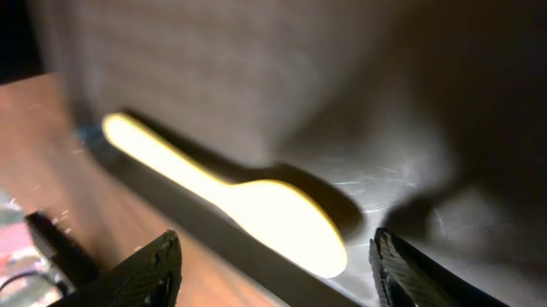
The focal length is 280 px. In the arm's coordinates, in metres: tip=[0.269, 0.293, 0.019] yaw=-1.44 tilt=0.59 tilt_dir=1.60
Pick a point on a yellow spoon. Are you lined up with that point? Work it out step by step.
Yellow spoon: at (270, 208)
Spot straight below the gripper: (294, 228)
Error right in the picture: about -0.011 m
Error up in the picture: about 0.007 m
Picture right, in the arm's axes = (cos(yaw), sin(yaw)) = (cos(-1.44), sin(-1.44)) = (0.130, -0.991)
Picture up, in the arm's axes = (-sin(yaw), cos(yaw)) = (0.991, 0.130)
Move = error right * picture right + error up * picture up = -0.011 * (0.130, -0.991) + 0.007 * (0.991, 0.130) = (0.006, 0.012) m
Target = tip + move = (0.269, 0.293) + (0.006, 0.012) = (0.275, 0.305) m
Length of the move = sqrt(0.006^2 + 0.012^2) = 0.013 m
Lined up (within 0.02 m)? 0.013 < 0.02, so yes
